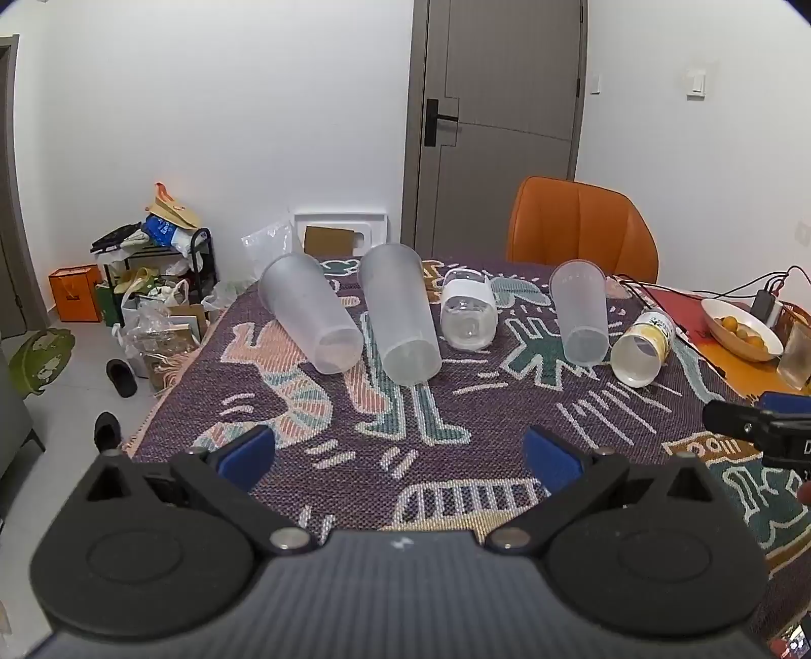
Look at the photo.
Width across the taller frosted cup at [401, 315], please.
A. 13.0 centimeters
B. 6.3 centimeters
B

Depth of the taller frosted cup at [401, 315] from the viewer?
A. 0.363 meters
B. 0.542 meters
A

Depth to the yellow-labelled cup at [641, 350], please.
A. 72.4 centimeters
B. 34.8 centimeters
B

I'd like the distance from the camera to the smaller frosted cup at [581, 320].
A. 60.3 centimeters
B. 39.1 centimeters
B

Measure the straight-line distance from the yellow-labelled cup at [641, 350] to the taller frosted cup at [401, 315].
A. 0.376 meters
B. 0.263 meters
B

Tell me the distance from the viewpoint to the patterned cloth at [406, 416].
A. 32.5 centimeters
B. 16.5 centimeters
A

